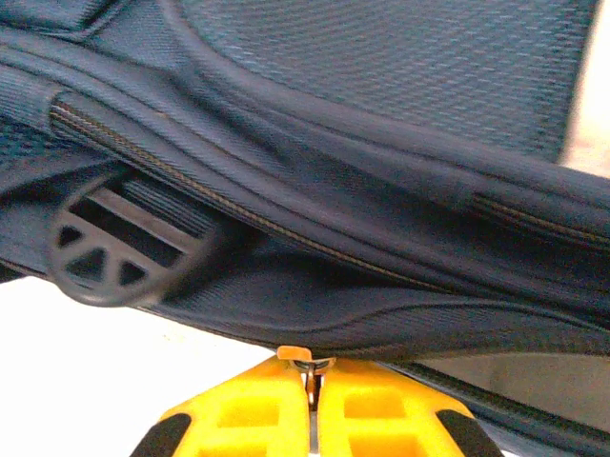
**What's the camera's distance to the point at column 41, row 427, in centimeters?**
The depth is 19.3 centimeters.

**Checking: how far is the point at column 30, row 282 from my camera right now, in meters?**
Depth: 0.212 meters.

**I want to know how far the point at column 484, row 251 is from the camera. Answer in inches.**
The depth is 3.0 inches.

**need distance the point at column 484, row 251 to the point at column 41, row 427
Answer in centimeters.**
That's roughly 23.3 centimeters.

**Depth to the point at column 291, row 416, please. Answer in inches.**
2.5 inches or so.

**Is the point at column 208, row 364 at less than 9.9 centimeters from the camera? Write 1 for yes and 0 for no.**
0

